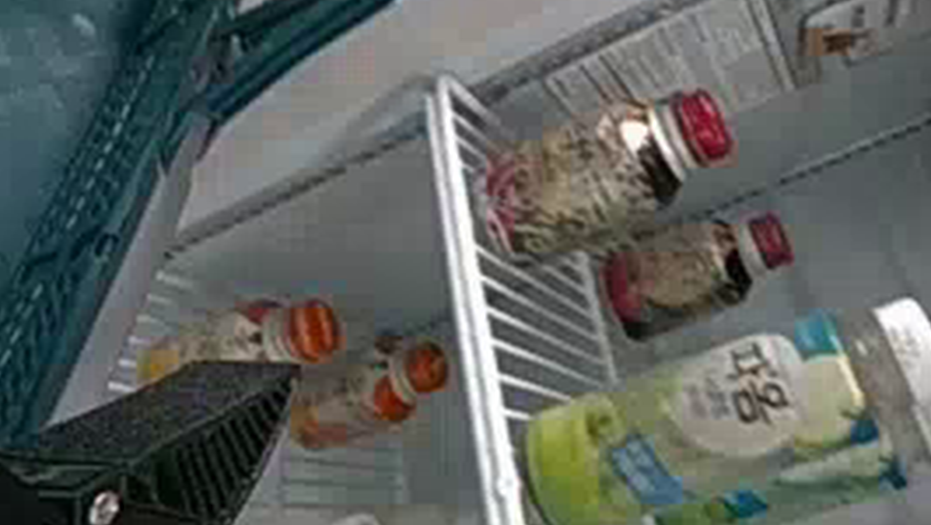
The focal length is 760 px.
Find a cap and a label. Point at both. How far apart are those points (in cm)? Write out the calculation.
Cap: at (918, 355), depth ≈ 29.0 cm
Label: at (740, 393), depth ≈ 30.1 cm
Offset in the image plane ≈ 6.8 cm
Depth offset = 30.1 - 29.0 = 1.1 cm
Straight-line distance = √(offset in the image plane² + depth offset²) = √(6.8² + 1.1²) = 6.9 cm
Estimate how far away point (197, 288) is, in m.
0.571
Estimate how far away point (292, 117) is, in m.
0.446
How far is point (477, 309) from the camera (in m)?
0.352
